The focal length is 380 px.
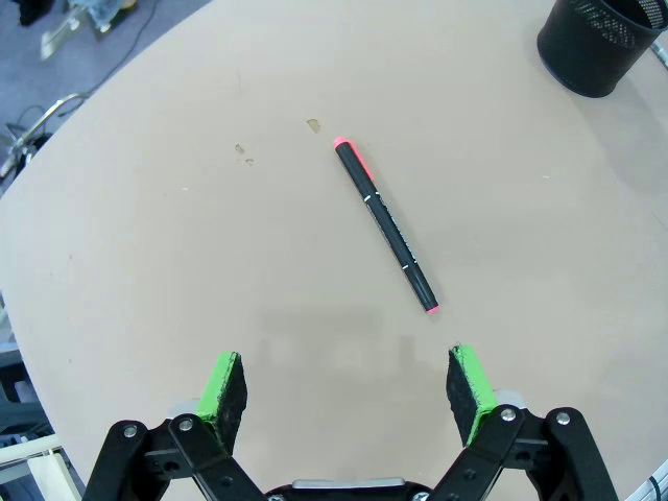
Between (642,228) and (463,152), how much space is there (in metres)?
0.157

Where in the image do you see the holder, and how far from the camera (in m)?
(604,41), 0.170 m

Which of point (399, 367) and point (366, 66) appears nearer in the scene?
point (399, 367)

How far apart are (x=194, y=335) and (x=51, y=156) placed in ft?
0.843

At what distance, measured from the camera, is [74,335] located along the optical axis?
0.281 metres

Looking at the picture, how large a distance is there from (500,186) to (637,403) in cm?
20.4

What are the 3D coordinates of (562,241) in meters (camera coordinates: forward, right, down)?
(0.231, 0.160, -0.010)

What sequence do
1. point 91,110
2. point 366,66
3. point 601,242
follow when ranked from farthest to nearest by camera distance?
point 91,110
point 366,66
point 601,242

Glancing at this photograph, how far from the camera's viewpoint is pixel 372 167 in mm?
257

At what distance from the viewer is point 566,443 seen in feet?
0.256

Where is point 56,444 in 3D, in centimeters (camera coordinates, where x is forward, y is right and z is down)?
(72.0, -73.6, 50.2)

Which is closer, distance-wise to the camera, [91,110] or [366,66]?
[366,66]

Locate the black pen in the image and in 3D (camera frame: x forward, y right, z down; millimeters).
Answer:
(387, 224), at (244, 35, -20)

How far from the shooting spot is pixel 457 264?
241mm

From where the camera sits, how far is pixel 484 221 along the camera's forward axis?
0.241m

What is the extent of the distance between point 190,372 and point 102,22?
1947mm

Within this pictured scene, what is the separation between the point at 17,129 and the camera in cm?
142.0

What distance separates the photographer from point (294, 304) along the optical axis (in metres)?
0.255

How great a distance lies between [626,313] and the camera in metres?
0.217
